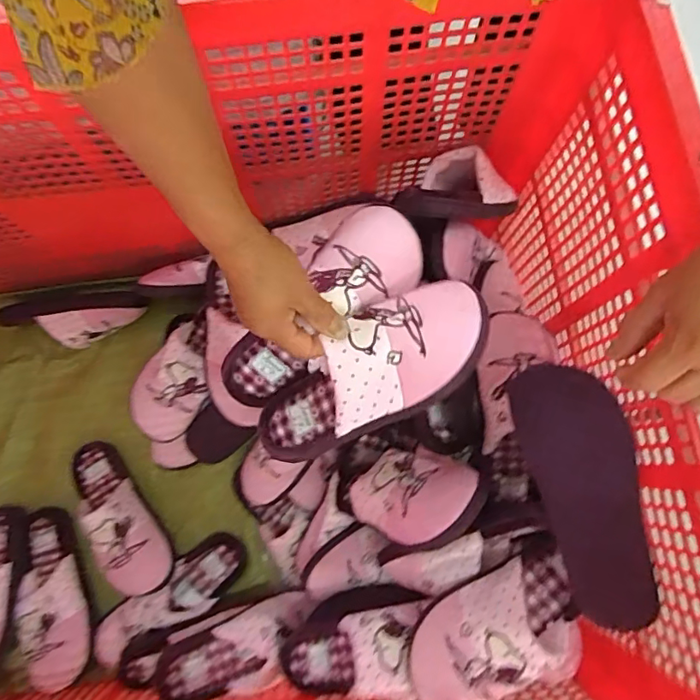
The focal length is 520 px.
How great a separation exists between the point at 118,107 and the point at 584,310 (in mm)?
462

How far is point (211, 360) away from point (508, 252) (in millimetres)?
436

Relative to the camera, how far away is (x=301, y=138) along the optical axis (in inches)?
22.34

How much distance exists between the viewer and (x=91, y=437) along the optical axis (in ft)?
2.71

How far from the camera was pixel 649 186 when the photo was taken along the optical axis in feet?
1.38

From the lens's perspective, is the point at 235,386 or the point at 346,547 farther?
the point at 346,547

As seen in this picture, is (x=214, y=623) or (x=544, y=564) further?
(x=214, y=623)

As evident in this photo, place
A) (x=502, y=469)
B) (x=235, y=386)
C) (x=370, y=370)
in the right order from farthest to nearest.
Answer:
(x=502, y=469) > (x=235, y=386) > (x=370, y=370)

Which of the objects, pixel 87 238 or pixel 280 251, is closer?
pixel 280 251

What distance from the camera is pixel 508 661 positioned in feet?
1.63

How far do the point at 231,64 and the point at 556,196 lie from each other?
366 millimetres

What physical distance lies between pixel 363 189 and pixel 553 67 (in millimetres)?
265

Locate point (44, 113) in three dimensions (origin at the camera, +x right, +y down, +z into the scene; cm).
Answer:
(-28.5, -22.1, 48.9)

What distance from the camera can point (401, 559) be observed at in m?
0.59

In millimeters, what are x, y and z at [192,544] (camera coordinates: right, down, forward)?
(-238, 295, 794)

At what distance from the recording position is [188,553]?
786mm

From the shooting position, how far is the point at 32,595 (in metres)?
0.74

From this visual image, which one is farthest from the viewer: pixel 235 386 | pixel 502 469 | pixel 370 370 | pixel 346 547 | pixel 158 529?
pixel 158 529

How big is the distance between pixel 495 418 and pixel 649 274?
21.6 cm

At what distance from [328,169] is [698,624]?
57.8 cm

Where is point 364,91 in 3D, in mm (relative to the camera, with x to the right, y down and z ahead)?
(14, -254, 515)

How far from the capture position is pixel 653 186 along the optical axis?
41.6 cm

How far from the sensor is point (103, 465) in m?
0.80
